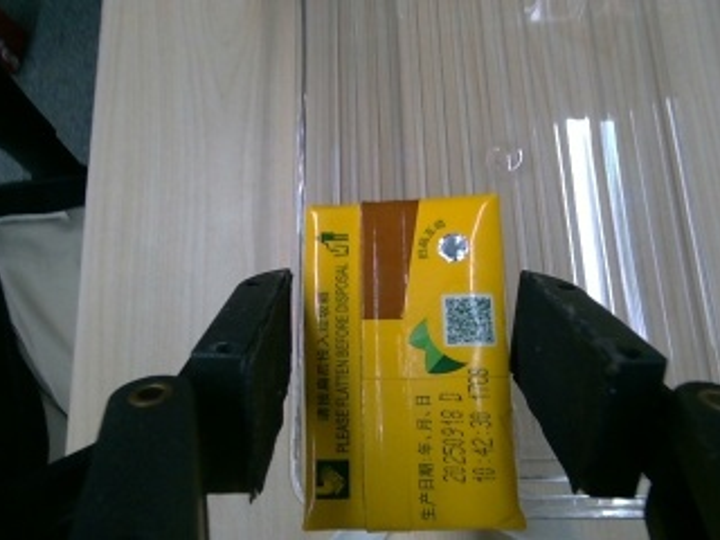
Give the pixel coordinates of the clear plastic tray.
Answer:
[599,145]

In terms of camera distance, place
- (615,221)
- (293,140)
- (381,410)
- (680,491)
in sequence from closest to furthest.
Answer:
(680,491) < (381,410) < (615,221) < (293,140)

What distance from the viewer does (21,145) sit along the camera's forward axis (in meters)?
0.450

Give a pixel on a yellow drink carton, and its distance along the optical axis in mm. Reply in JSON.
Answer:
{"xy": [408, 361], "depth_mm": 93}

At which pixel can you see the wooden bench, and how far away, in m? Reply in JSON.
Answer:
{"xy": [192, 136], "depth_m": 0.238}

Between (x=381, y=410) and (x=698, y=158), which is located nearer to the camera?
(x=381, y=410)

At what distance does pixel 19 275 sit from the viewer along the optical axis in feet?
1.047

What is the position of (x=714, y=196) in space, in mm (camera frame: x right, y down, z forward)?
(152, -31, 210)

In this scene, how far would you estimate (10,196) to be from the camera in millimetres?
455

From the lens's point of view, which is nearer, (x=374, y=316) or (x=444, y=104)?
(x=374, y=316)

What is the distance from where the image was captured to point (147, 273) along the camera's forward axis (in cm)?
22.3

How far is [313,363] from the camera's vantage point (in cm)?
9.0

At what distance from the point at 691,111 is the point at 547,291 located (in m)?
0.191

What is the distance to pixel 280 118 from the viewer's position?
236mm

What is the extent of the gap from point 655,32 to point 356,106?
0.476ft

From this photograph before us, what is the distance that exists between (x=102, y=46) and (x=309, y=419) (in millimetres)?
257

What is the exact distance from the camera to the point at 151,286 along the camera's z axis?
222mm

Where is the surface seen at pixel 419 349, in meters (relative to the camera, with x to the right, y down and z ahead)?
(0.011, 0.015, 0.093)

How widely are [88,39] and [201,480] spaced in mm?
1254

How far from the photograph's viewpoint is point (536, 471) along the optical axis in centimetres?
19.1
